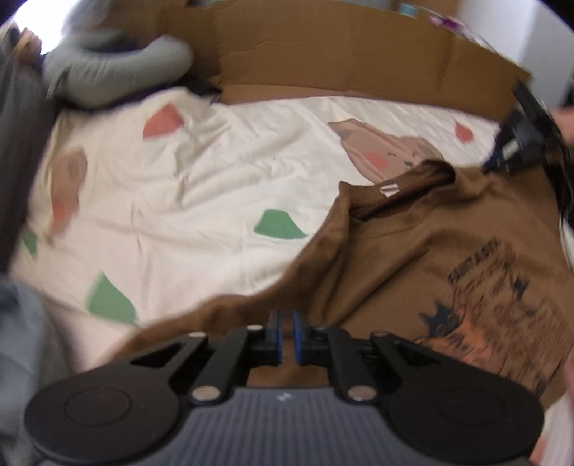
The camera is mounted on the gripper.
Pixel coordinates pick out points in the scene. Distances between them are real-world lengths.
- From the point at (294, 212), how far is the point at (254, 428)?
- 9.9 inches
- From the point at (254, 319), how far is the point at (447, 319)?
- 7.0 inches
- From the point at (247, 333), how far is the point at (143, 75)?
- 16.6 inches
